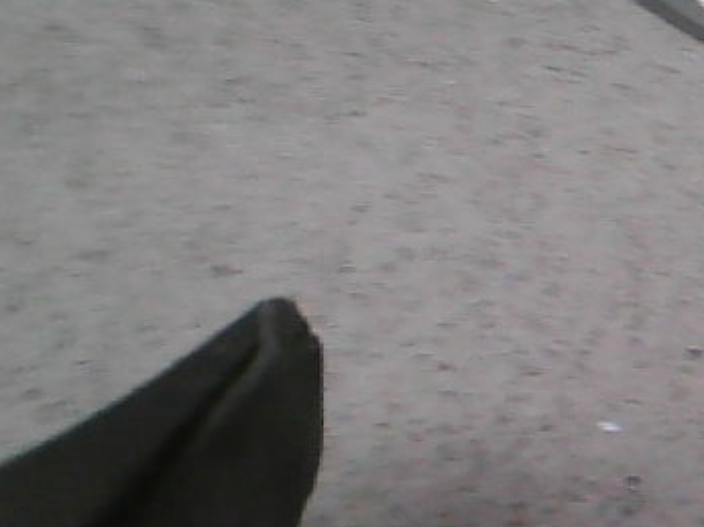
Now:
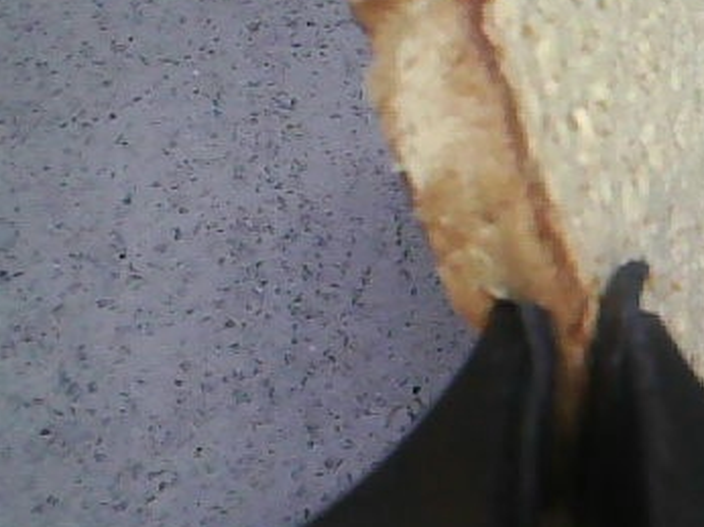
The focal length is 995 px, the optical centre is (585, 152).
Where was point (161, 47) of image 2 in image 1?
[418, 48]
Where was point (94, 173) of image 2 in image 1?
[337, 170]
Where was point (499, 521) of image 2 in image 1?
on the gripper
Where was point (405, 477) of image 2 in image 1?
on the gripper
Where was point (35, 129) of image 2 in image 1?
[285, 112]
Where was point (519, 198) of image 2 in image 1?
moved
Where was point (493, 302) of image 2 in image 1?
moved
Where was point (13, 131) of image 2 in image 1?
[263, 110]
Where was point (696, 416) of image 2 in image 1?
on the gripper
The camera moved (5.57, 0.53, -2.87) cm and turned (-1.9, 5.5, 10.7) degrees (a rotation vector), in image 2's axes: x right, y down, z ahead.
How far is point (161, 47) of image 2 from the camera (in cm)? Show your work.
Same point in image 1: (418, 48)
Lens distortion: small
Without the rotation = (418, 48) rotated by (1.9, -5.5, -10.7) degrees = (298, 55)
Parallax in x = 298 − 161 = 137 px
Pixels from centre = 298 − 585 = -287 px
Depth = (focal length × move right − pixels from centre × move ahead) ÷ parallax = (995 × 5.57 − (-287) × (-2.87)) ÷ 137 = (5542.15 − 823.69) ÷ 137 = 4718.46 ÷ 137 = 34.4 cm
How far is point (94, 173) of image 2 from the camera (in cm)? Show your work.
Same point in image 1: (337, 170)
Lens distortion: small
Without the rotation = (337, 170) rotated by (1.9, -5.5, -10.7) degrees = (238, 193)
Parallax in x = 238 − 94 = 144 px
Pixels from centre = 238 − 585 = -347 px
Depth = (focal length × move right − pixels from centre × move ahead) ÷ parallax = (995 × 5.57 − (-347) × (-2.87)) ÷ 144 = (5542.15 − 995.89) ÷ 144 = 4546.26 ÷ 144 = 31.6 cm
